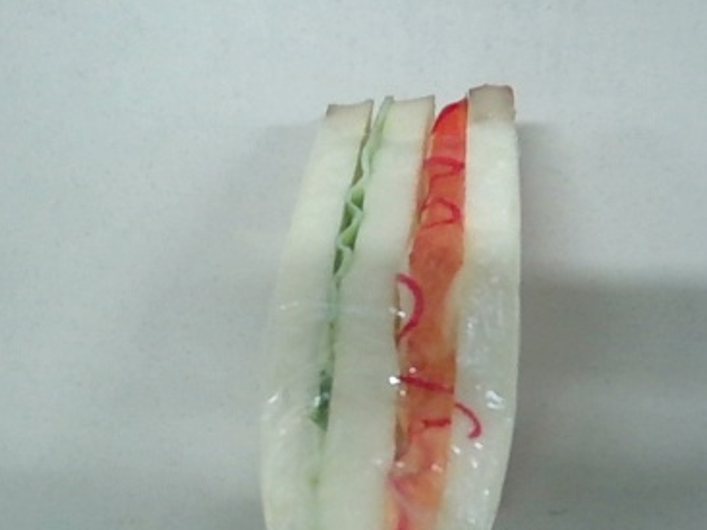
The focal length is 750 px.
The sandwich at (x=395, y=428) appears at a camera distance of 14cm.
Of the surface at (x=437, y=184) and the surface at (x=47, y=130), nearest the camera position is the surface at (x=437, y=184).
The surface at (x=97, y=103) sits 23cm from the camera.
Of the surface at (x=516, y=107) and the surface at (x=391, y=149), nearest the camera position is the surface at (x=391, y=149).
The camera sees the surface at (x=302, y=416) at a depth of 14cm.
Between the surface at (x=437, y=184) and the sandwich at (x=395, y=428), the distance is 6cm.
